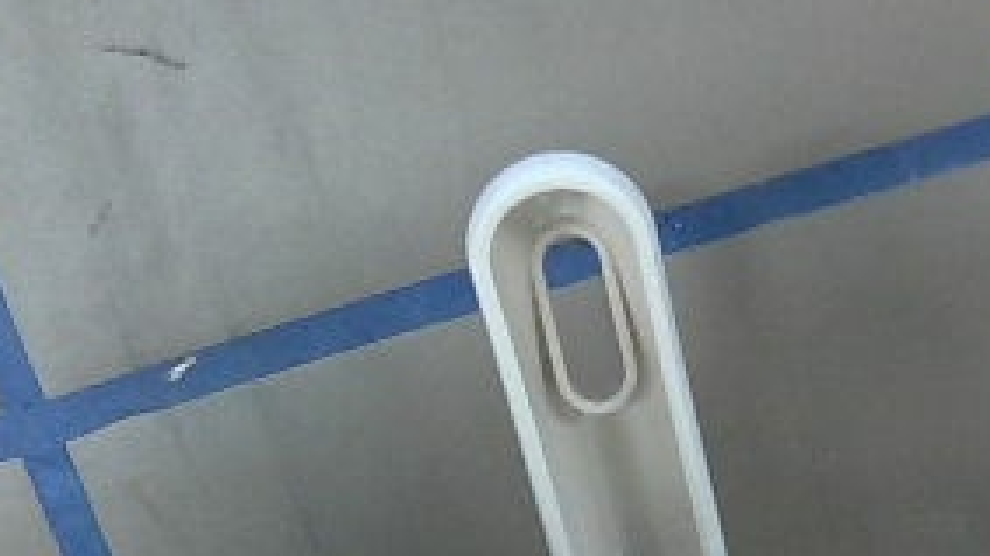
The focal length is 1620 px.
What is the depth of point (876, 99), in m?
0.354
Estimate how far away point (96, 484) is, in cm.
35.3
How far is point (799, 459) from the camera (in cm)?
36.0
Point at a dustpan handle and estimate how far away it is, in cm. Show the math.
Location: (617, 459)
Edges: (532, 483), (698, 438)
Size in pixels = sqrt((698 - 532)^2 + (483 - 438)^2) = 172 px
True size: about 3.8 cm
Depth = focal length * true size / size in pixels = 1620 * 3.8 / 172 = 35.8 cm
